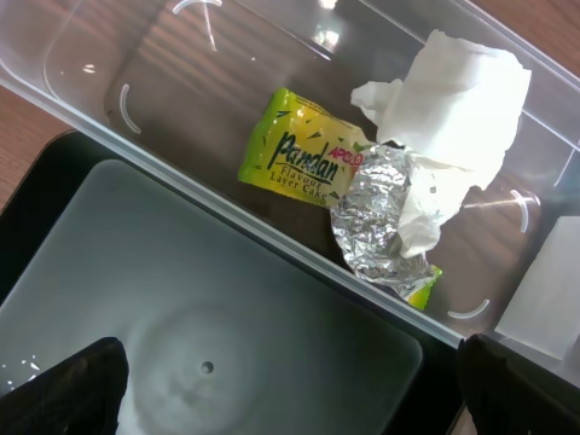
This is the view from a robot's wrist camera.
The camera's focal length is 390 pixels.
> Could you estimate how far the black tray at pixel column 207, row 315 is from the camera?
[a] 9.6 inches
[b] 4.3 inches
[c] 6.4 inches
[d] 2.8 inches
[a]
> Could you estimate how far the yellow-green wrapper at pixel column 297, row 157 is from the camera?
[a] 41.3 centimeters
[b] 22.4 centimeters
[b]
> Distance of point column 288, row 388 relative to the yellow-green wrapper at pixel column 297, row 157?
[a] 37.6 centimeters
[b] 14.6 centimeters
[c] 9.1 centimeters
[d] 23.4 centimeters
[b]
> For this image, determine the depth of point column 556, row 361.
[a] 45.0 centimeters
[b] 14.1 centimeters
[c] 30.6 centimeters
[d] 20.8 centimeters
[d]
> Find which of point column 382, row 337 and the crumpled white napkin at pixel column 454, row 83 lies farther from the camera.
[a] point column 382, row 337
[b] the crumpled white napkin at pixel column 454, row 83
[a]
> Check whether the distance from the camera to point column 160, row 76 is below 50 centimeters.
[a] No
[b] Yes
[b]
